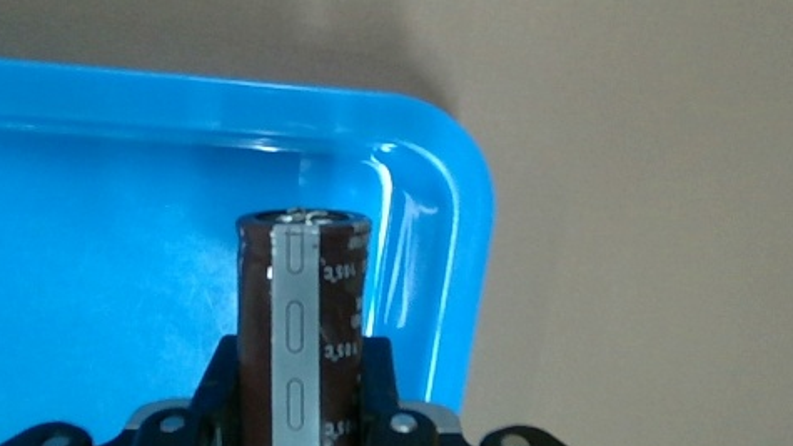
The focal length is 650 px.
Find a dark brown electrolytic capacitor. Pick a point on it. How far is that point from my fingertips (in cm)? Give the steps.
Where the fingertips would meet: at (303, 399), depth ≈ 16.4 cm
Dark brown electrolytic capacitor: at (303, 259), depth ≈ 13.2 cm
Ahead = object depth - fingertip depth = 13.2 - 16.4 = -3.2 cm
Right of the fingertips ≈ 0.2 cm
Down from the fingertips ≈ -4.1 cm
Straight-line distance = sqrt(ahead^2 + right^2 + down^2) = sqrt((-3.2)^2 + 0.2^2 + (-4.1)^2) = 5.2 cm
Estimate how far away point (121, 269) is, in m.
0.204
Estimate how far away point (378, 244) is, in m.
0.218
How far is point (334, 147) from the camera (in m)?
0.194
